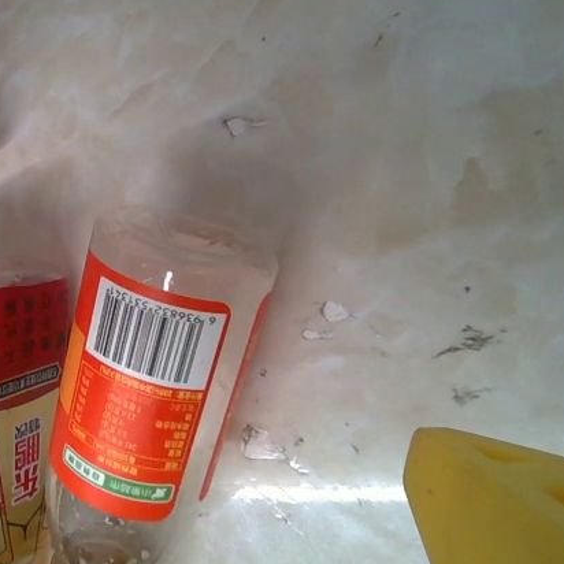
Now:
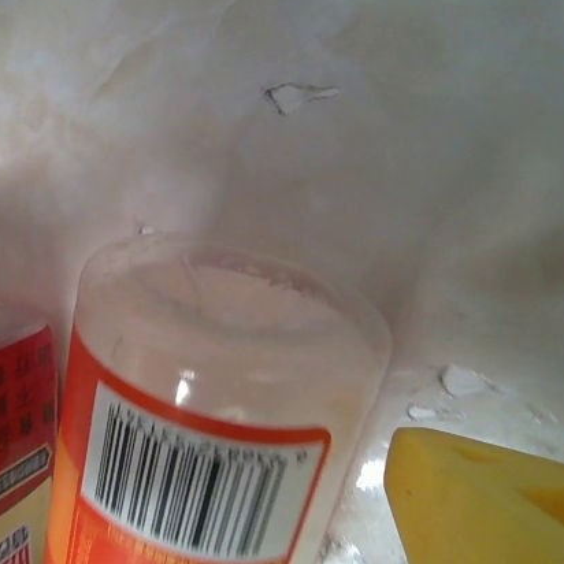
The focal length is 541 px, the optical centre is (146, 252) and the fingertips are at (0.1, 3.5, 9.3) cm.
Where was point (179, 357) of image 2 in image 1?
[148, 260]
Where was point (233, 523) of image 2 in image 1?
[172, 359]
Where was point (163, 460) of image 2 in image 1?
[135, 318]
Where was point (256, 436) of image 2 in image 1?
[187, 304]
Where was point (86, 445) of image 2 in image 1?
[91, 316]
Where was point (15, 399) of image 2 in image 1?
[39, 323]
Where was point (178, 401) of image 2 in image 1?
[145, 282]
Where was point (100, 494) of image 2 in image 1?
[97, 346]
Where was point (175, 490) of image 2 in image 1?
[141, 337]
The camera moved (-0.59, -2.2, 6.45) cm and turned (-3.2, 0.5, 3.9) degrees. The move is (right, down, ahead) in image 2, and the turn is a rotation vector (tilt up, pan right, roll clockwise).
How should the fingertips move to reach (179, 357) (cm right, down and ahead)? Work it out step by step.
In image 1: (148, 260)
Lens distortion: small
Without the rotation = (148, 260) rotated by (3.2, -0.5, -3.9) degrees = (143, 230)
Shift in y = 230 - 357 = -127 px
Pixels from centre = 230 - 252 = -22 px
Depth = (focal length · move down - pixels from centre · move ahead) / shift = (541 · (-2.2) - (-22) · 6.45) / (-127) = (-1190.2 - (-141.9)) / (-127) = -1048.3 / (-127) = 8.3 cm
Right of the camera = (x - centre x) · depth / focal length = (179 - 146) · 8.3 / 541 = 0.5 cm
Down from the camera = (y - centre y) · depth / focal length = (357 - 252) · 8.3 / 541 = 1.6 cm
From the fingertips = (right, down, depth) - fingertips = (0.5, 1.6, 8.3) - (0.1, 3.5, 9.3) = (0.4, -1.9, -1.0) cm
Between the fingers? no
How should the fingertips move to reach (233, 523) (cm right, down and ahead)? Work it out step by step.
In image 1: (172, 359)
Lens distortion: small
Without the rotation = (172, 359) rotated by (3.2, -0.5, -3.9) degrees = (173, 326)
Shift in y = 326 - 523 = -197 px
Pixels from centre = 326 - 252 = 74 px
Depth = (focal length · move down - pixels from centre · move ahead) / shift = (541 · (-2.2) - 74 · 6.45) / (-197) = (-1190.2 - 477.3) / (-197) = -1667.5 / (-197) = 8.5 cm
Right of the camera = (x - centre x) · depth / focal length = (233 - 146) · 8.5 / 541 = 1.4 cm
Down from the camera = (y - centre y) · depth / focal length = (523 - 252) · 8.5 / 541 = 4.3 cm
From the fingertips = (right, down, depth) - fingertips = (1.4, 4.3, 8.5) - (0.1, 3.5, 9.3) = (1.3, 0.8, -0.8) cm
Between the fingers? yes
